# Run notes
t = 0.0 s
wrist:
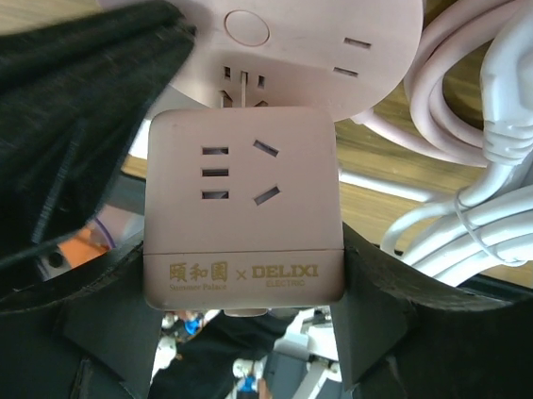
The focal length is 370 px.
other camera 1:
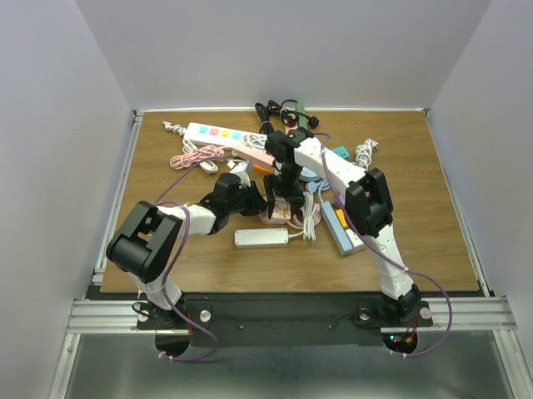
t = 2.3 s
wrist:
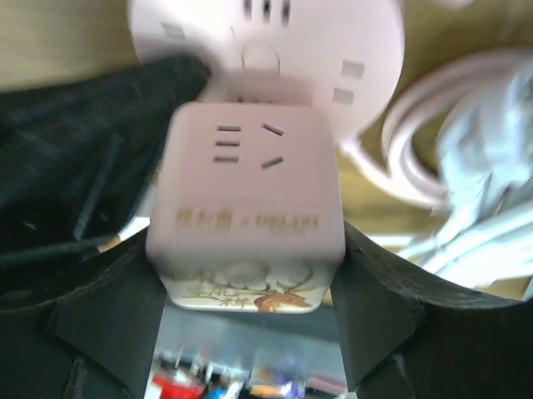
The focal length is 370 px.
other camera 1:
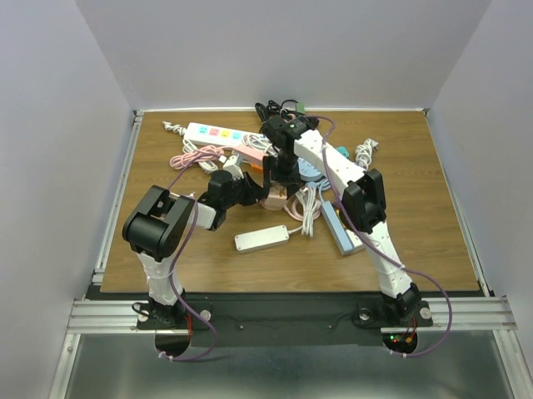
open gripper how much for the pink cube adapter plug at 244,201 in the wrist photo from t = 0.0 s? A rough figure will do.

58 millimeters

